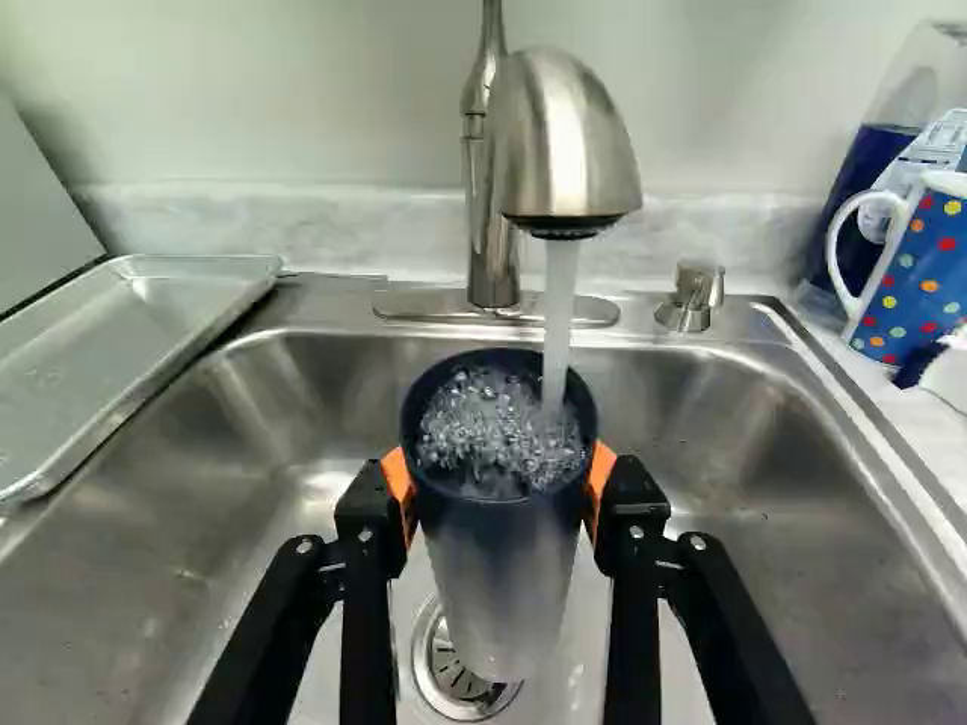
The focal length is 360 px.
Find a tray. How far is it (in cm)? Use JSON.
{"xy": [109, 339], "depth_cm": 36.7}
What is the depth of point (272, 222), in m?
0.43
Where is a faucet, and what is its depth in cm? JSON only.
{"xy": [549, 154], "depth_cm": 11.2}
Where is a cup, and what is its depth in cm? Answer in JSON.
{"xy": [911, 302], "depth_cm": 28.0}
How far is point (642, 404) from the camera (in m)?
0.38
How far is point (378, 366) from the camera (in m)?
0.38
